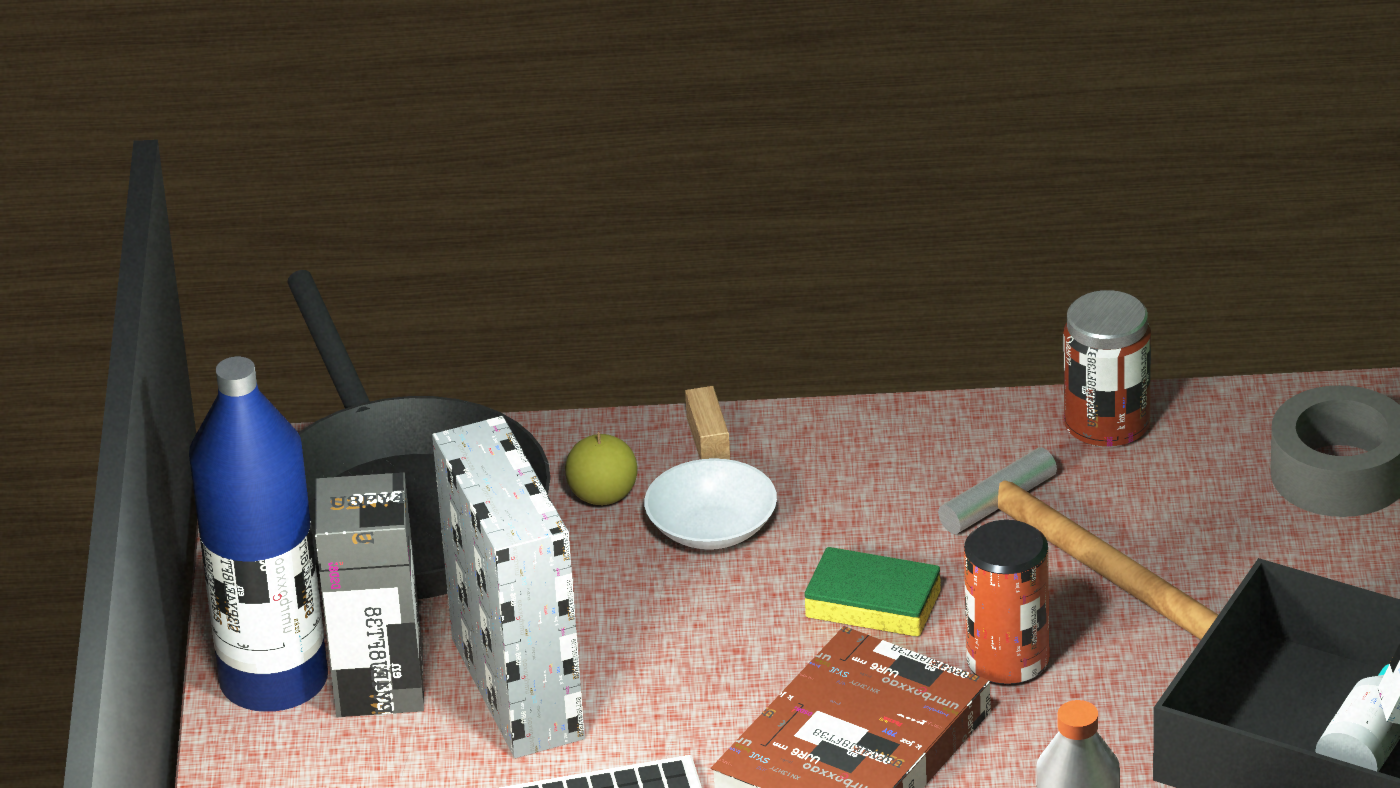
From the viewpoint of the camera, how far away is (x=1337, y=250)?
236.36 inches

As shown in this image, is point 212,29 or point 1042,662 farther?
point 212,29

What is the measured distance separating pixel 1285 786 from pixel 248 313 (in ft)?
7.127

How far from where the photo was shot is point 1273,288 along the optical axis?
234.35 inches

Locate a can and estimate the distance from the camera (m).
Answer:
[1007,601], 4.199 m

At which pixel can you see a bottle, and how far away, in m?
[257, 547], 4.171 m

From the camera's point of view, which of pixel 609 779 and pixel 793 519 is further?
pixel 793 519

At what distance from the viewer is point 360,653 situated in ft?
13.857

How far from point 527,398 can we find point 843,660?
1658mm

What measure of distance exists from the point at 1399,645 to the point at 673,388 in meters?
1.839

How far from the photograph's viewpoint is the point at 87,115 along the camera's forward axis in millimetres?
6333

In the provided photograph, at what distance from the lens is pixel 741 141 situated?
6228 millimetres

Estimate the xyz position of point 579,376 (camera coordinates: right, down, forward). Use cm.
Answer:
(-13.2, -1.9, 588.3)

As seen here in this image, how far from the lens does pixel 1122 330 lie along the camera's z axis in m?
4.424

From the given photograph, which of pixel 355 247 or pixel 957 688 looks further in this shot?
pixel 355 247

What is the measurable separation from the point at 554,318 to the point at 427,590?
1.629 m

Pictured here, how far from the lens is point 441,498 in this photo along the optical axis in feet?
13.884

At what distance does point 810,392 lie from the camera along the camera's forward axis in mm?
5841

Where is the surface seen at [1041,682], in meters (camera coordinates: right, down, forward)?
(0.272, 0.229, 4.257)
